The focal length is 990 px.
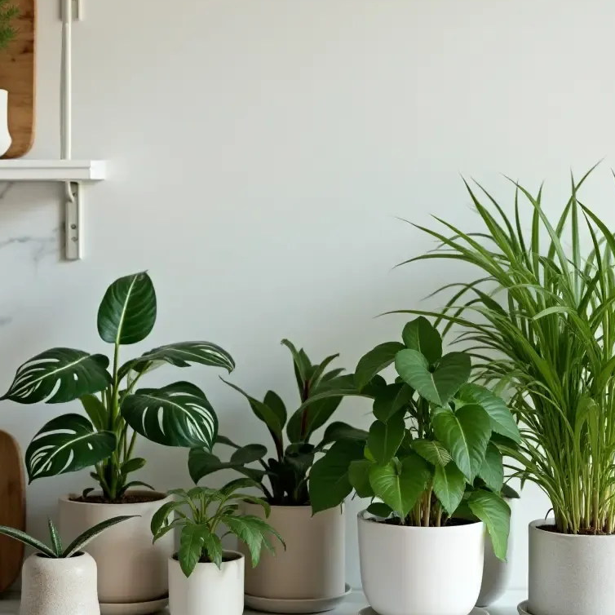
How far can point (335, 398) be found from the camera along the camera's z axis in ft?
5.56

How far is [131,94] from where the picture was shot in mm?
1771

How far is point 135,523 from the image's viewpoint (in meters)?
1.57

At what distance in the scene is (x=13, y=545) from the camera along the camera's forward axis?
1724 millimetres

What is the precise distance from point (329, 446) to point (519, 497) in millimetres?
359

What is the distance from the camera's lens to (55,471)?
146cm

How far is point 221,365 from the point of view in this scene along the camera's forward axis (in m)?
1.58

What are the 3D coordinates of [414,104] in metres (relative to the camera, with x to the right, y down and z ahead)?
(0.19, -0.37, 1.79)

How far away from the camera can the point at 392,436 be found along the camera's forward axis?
4.73ft

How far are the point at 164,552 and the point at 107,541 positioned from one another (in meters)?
0.10

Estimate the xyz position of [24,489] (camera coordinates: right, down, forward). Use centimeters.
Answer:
(-51, 33, 176)

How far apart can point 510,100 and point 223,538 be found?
0.94 m

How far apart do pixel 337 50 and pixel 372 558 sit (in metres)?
0.89

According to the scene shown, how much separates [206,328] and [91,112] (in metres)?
0.44

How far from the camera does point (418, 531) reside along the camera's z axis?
1458 millimetres

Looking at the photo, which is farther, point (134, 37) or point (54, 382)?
point (134, 37)

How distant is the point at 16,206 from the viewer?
1774 millimetres

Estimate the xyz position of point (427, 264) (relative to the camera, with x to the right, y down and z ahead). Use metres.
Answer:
(0.22, -0.08, 1.80)

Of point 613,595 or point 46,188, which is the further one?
point 46,188

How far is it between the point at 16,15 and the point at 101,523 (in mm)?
887
